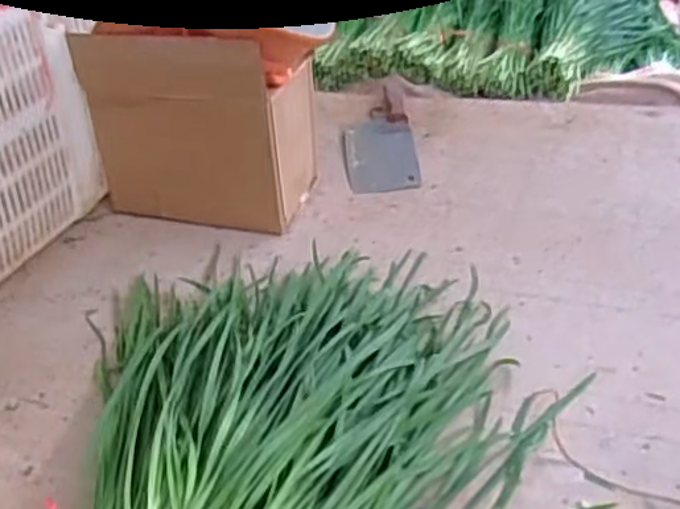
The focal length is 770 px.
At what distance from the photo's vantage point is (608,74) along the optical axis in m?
1.53

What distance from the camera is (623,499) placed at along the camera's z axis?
1.746ft

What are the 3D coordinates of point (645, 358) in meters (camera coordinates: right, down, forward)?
(0.252, 0.086, 0.655)

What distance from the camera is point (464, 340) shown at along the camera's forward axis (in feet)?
2.23

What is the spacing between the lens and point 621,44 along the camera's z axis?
1.60 meters

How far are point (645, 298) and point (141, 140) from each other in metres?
0.54

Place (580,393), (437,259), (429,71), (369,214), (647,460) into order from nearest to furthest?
(647,460), (580,393), (437,259), (369,214), (429,71)

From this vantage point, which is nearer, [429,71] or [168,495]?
[168,495]

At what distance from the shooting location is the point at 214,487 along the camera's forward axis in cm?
48.0

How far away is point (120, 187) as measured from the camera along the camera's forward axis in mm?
892

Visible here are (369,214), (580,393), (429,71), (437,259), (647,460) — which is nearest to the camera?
(647,460)

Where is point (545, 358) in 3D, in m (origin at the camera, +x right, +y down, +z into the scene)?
(0.174, 0.088, 0.665)

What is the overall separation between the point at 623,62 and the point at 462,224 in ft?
3.02

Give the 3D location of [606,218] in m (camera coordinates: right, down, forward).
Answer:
(0.278, -0.038, 0.825)

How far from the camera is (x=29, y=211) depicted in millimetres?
803

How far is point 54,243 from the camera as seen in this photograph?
0.88 metres

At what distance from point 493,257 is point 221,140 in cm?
30.4

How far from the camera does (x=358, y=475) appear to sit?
528mm

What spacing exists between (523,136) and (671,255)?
0.30 m

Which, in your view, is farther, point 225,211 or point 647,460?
point 225,211

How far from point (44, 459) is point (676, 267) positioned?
1.928ft

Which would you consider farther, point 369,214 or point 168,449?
point 369,214

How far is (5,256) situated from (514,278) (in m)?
0.52
